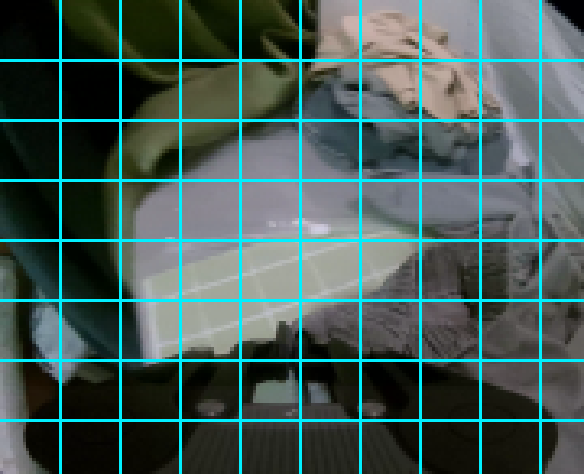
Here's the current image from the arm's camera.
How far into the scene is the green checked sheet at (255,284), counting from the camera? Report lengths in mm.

207

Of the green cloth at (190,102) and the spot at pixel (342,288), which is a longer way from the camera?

green cloth at (190,102)

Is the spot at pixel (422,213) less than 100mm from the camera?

No.

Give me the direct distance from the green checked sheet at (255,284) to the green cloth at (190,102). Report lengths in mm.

224

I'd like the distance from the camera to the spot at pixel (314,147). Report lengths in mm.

319

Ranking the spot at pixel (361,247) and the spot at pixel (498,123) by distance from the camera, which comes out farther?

spot at pixel (498,123)

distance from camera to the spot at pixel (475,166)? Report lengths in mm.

268

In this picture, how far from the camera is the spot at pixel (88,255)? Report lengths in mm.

238

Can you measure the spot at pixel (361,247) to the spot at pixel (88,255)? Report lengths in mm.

288

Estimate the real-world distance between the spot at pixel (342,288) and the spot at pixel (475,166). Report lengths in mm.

247

